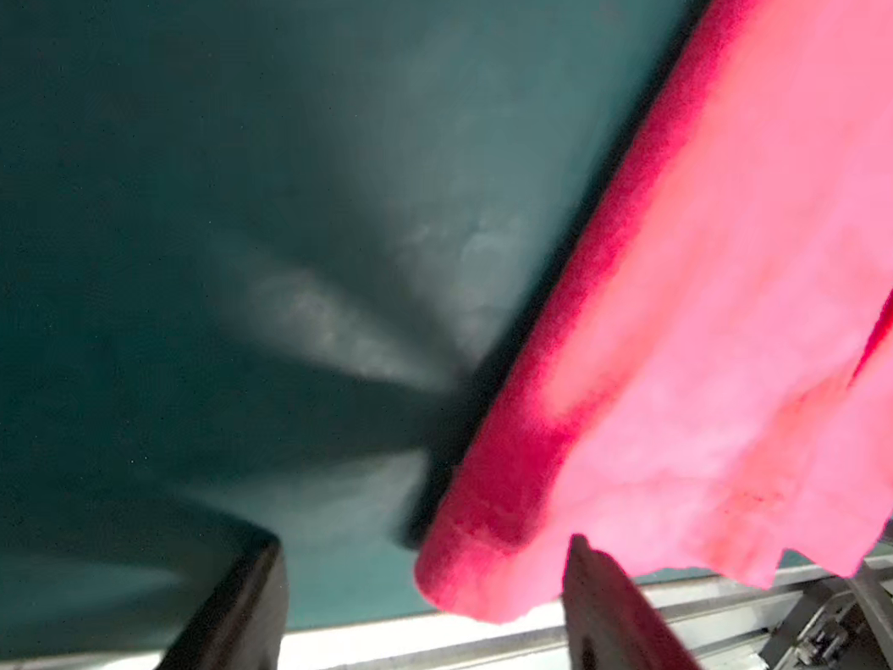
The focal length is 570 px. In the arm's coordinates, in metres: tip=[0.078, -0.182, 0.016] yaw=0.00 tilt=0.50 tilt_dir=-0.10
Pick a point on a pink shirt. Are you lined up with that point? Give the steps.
Pink shirt: pixel (811, 208)
Spot straight below the gripper: (399, 527)
Offset right in the image ≈ 0.095 m
Offset up in the image ≈ 0.041 m
Image right, in the arm's axes = (cos(yaw), sin(yaw)) = (cos(0.00), sin(0.00)) = (1.000, 0.000)
Image up, in the arm's axes = (-sin(yaw), cos(yaw)) = (0.000, 1.000)
Move = offset right × image right + offset up × image up = 0.095 × (1.000, 0.000) + 0.041 × (0.000, 1.000) = (0.095, 0.041) m
Target = tip + move = (0.078, -0.182) + (0.095, 0.041) = (0.173, -0.141) m
Distance to move = √(0.095² + 0.041²) = 0.103 m
Lined up (within 0.02 m)? 0.103 ≥ 0.02, so no
